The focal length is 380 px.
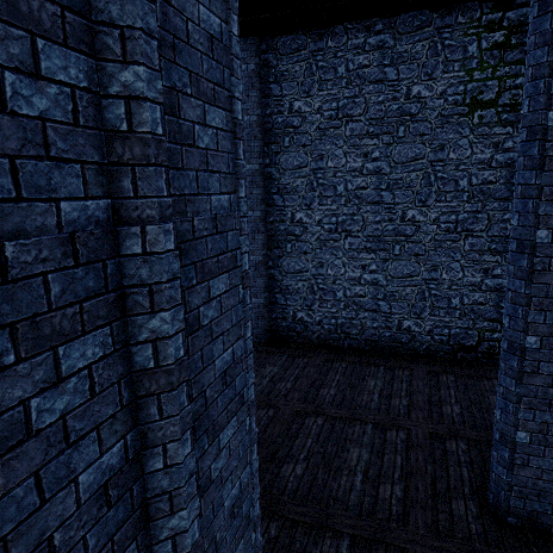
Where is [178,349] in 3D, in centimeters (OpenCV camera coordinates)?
(-67, 50, 265)

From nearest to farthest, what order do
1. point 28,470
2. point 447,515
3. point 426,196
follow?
point 28,470 → point 447,515 → point 426,196

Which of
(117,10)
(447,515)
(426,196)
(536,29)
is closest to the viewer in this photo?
(117,10)

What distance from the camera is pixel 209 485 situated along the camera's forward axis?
11.6 feet

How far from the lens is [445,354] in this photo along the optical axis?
11.8 meters

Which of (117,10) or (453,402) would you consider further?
(453,402)

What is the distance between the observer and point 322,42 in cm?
1105

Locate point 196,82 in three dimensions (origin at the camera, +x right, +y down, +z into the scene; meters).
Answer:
(-0.63, -1.54, 3.01)

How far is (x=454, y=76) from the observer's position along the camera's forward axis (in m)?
10.1

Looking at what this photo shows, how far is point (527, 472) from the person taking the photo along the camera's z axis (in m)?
5.70

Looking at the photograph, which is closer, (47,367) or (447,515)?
(47,367)

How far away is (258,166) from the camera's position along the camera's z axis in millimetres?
12292

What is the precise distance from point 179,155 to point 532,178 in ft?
15.2

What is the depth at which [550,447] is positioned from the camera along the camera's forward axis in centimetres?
551

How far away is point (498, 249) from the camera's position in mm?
10606

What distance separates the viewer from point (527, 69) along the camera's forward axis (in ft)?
15.9

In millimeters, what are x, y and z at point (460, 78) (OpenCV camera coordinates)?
(5021, -5402, 10022)

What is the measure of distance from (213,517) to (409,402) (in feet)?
23.0

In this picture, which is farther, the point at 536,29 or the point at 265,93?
the point at 265,93

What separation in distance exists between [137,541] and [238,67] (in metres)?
3.96

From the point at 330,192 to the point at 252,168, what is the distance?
2.67m

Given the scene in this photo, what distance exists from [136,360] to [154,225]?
87 cm

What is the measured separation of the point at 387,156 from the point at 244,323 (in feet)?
29.2
